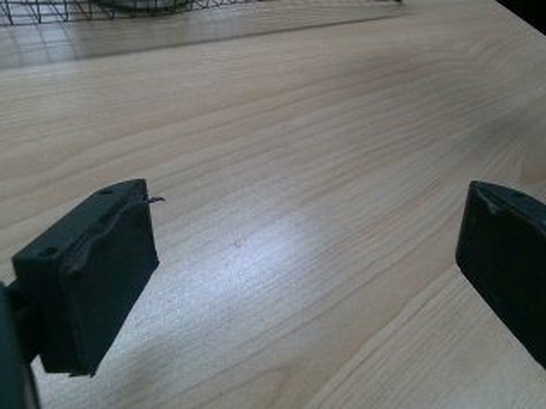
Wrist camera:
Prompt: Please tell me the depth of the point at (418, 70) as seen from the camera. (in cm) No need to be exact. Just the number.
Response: 30

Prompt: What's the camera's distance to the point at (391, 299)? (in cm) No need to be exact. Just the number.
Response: 17

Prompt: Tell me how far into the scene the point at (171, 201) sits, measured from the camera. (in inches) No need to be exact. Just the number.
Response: 7

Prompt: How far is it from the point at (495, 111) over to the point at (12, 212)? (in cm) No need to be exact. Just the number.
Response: 33

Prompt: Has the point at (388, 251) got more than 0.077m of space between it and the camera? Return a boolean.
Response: True

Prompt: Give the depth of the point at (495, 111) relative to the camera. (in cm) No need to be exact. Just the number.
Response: 30

